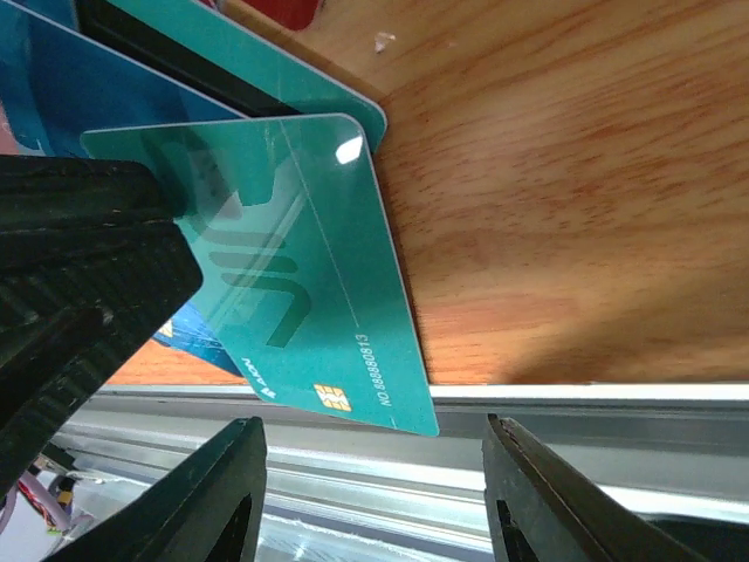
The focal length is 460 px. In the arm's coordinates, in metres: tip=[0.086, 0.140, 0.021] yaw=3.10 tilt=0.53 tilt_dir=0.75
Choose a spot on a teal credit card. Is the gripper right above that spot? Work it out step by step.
Teal credit card: pixel (276, 198)
Spot straight below the gripper: (399, 382)
Offset right in the image ≈ -0.023 m
Offset up in the image ≈ 0.046 m
Image right, in the arm's axes = (cos(yaw), sin(yaw)) = (cos(3.10), sin(3.10)) = (-0.999, 0.042)
Image up, in the arm's axes = (-sin(yaw), cos(yaw)) = (-0.042, -0.999)
Move = offset right · image right + offset up · image up = -0.023 · (-0.999, 0.042) + 0.046 · (-0.042, -0.999) = (0.021, -0.047) m
Target = tip + move = (0.086, 0.140) + (0.021, -0.047) = (0.107, 0.093) m
Distance to move = √(0.021² + (-0.047)²) = 0.051 m
Lined up (within 0.02 m)? 0.051 ≥ 0.02, so no
